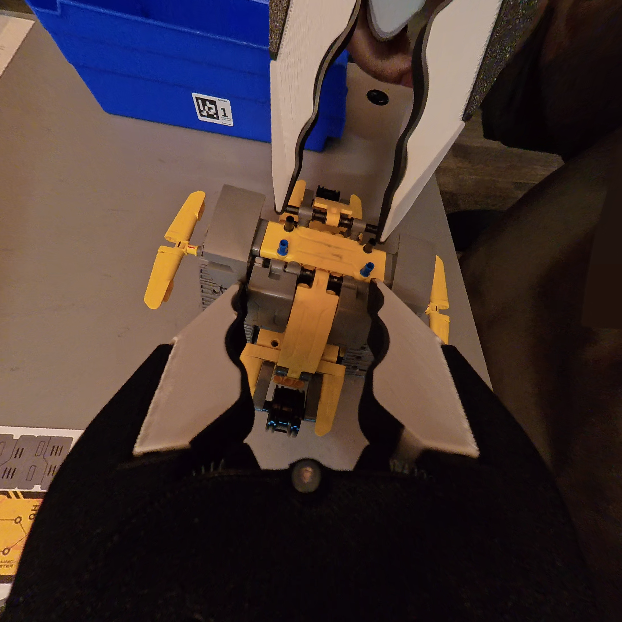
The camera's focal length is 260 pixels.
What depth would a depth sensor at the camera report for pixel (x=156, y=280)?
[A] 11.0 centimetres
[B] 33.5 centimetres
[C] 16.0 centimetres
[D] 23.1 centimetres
C
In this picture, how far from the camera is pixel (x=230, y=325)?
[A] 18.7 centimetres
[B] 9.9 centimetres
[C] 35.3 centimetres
B
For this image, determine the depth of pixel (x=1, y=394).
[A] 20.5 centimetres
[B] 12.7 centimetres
A
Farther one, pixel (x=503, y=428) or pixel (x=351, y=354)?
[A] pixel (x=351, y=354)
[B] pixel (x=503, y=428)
A
